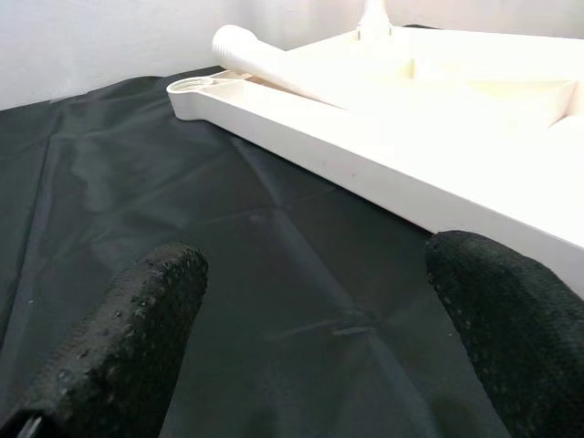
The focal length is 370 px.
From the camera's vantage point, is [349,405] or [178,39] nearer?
[349,405]

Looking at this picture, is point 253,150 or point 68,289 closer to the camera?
point 68,289

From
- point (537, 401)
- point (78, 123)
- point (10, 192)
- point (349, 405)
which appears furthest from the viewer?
point (78, 123)

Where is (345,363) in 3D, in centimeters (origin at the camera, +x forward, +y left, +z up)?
(18.9, -2.6, -7.4)

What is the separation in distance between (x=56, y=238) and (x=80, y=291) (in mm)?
73

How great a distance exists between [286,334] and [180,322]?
0.437ft

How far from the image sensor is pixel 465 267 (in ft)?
0.274

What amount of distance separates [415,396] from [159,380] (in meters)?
0.142

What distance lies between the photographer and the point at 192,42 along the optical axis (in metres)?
0.598

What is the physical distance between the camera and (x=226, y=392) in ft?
0.594

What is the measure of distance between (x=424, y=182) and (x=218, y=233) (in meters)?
0.149

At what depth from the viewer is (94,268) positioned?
260 mm

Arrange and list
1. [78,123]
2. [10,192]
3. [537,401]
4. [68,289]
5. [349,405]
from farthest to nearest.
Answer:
[78,123] → [10,192] → [68,289] → [349,405] → [537,401]

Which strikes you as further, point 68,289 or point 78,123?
point 78,123

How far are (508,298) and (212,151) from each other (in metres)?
0.349

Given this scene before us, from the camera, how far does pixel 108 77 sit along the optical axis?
570 mm

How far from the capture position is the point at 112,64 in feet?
1.852

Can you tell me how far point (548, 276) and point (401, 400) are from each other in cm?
12.6

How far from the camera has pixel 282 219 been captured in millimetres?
284

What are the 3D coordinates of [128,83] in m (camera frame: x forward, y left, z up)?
(0.589, 0.266, 0.216)

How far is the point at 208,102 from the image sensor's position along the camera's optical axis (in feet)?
1.378

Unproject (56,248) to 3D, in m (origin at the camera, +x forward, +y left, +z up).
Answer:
(0.280, 0.181, -0.023)

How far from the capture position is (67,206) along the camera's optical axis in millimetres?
324
